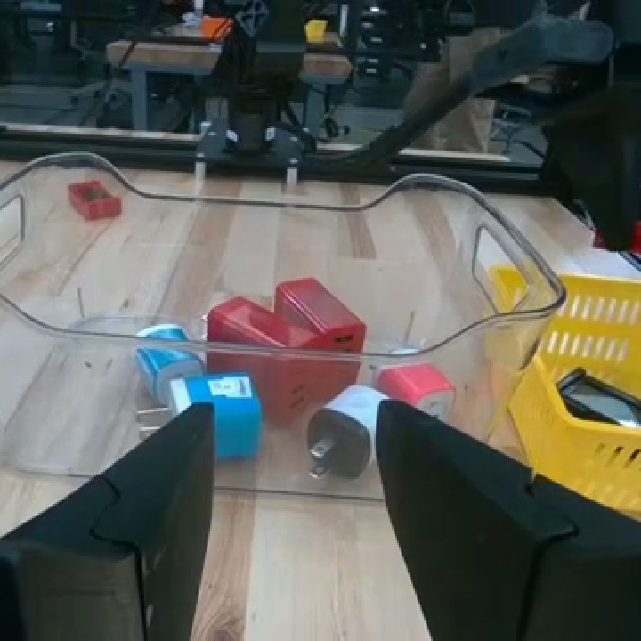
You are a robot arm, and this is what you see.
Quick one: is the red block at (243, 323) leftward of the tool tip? yes
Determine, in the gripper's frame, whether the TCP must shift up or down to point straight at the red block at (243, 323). down
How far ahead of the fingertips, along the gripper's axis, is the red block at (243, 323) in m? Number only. 0.191
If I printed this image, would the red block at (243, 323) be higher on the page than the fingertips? yes
